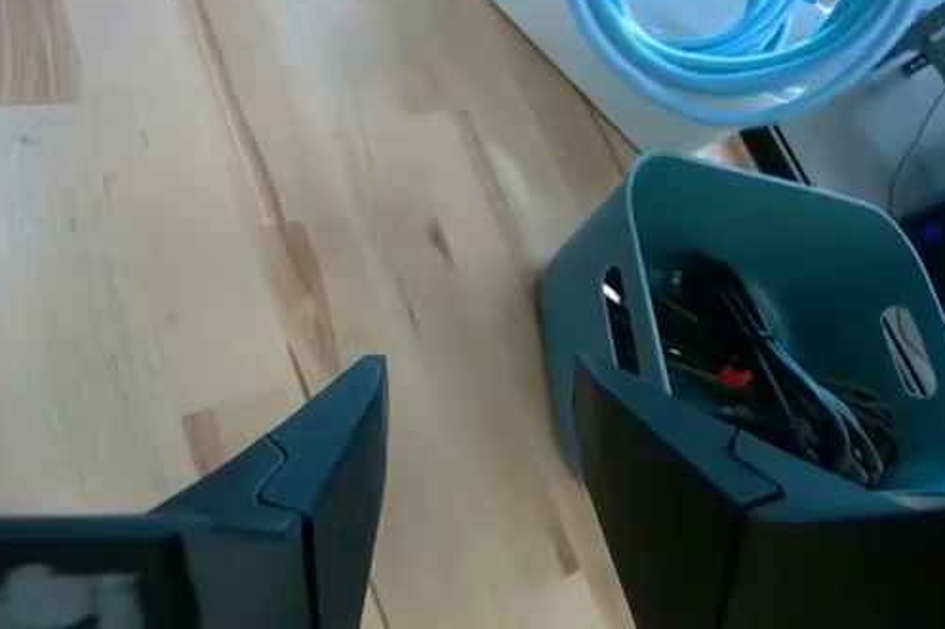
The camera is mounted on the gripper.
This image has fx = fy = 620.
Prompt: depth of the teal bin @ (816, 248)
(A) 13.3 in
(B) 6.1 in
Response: A

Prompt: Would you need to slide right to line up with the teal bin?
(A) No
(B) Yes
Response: B

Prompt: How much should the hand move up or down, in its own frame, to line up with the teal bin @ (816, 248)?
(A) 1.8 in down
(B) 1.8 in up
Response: A

